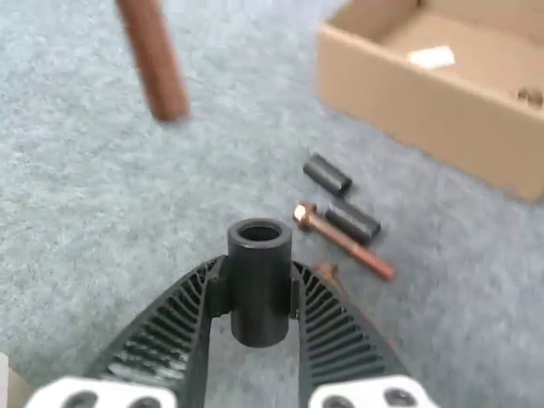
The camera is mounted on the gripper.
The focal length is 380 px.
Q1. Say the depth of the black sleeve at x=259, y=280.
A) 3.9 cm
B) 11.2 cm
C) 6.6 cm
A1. B

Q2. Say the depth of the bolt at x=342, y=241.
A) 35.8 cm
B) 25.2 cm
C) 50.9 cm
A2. B

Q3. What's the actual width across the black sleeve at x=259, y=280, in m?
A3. 0.020 m

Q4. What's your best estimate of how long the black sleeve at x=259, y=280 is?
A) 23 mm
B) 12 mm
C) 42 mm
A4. C

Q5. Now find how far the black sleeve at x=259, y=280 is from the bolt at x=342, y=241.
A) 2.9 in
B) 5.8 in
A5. B

